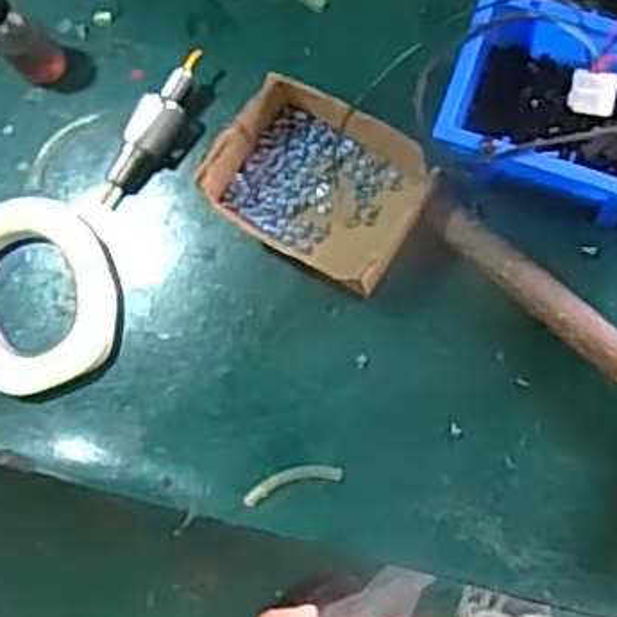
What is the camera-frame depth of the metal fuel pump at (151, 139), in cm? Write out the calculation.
Edge pixels: (200, 49), (107, 209)
Real span parallel to the image plane ≈ 13.0 cm
Span in pixels = √((200 - 107)² + (209 - 49)²) = 185 px
Focal length ≈ 1000 px
Depth = focal length · real span / span in pixels = 1000 · 13.0 / 185 = 70.3 cm
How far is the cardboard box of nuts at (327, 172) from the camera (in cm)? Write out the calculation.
Edge pixels: (221, 132), (411, 237)
Real span parallel to the image plane ≈ 14.7 cm
Span in pixels = √((411 - 221)² + (237 - 132)²) = 217 px
Depth = focal length · real span / span in pixels = 1000 · 14.7 / 217 = 67.7 cm
